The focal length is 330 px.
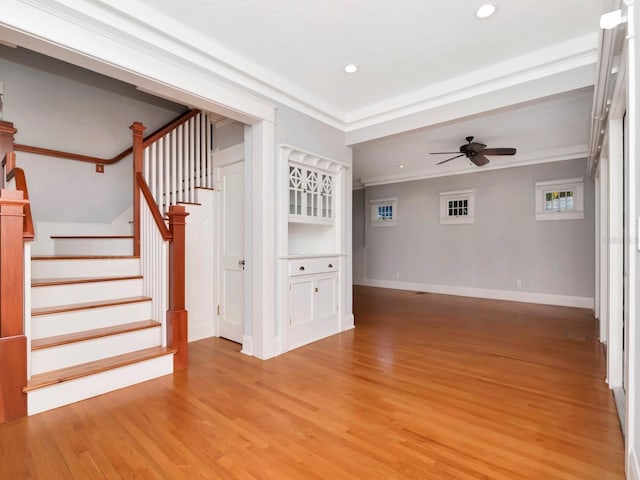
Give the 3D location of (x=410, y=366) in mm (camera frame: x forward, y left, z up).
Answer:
(3035, -842, -1177)

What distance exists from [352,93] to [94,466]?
3.65 meters

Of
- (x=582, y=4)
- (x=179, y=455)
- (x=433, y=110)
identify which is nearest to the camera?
(x=179, y=455)

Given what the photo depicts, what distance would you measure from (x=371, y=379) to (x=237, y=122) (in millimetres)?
3136

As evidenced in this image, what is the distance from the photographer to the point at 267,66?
3.03 m

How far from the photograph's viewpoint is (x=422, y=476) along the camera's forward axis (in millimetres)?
1590

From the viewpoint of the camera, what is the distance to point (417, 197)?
300 inches

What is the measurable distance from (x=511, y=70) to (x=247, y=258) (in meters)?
3.02

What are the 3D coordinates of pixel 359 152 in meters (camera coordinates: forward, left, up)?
(5.93, -0.72, 1.59)

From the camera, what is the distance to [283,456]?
1.75 metres

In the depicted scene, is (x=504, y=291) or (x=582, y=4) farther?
(x=504, y=291)

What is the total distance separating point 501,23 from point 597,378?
9.61ft

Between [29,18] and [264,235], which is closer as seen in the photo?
[29,18]

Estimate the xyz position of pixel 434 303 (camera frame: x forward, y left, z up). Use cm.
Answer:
(610, -214, -119)

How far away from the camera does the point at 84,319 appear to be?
269cm

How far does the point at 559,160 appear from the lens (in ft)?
19.1

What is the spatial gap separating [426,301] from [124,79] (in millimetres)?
5754

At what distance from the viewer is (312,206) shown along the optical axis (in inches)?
152

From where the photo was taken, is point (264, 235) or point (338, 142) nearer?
point (264, 235)

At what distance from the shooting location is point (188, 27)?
2.46 meters

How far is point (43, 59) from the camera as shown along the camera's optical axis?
371 cm

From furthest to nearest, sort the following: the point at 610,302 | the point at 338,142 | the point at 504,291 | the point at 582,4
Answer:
the point at 504,291, the point at 338,142, the point at 610,302, the point at 582,4

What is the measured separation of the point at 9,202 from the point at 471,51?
356cm
